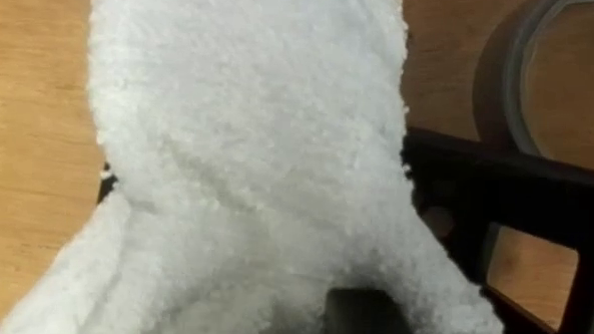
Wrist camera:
### Tell me whether the spot at (47, 22) is closer to the camera than the spot at (420, 255). Answer yes or no.
no

### How far off is the spot at (502, 281) from whoever took this picture? Report lengths in millimetres. Number only.
322

### From this vantage point, how far off is the spot at (422, 37)? Report lengths in millimetres. Number only.
320

### Distance of the spot at (585, 60) from the lens? Report lengths in millimetres. Number only.
320

